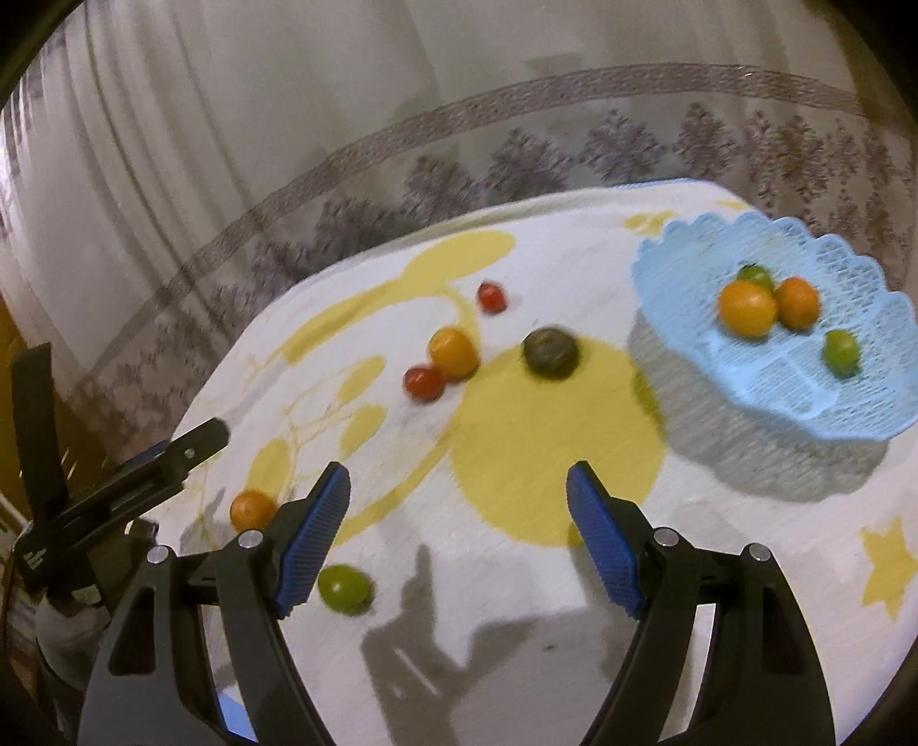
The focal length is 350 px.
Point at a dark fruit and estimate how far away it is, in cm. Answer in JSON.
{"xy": [549, 350], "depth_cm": 22.7}
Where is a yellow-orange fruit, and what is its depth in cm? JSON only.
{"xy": [452, 350], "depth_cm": 24.9}
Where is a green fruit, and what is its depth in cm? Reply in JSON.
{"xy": [343, 588], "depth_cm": 15.5}
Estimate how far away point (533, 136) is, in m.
0.43
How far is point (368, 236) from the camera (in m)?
0.59
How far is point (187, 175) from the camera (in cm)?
42.7
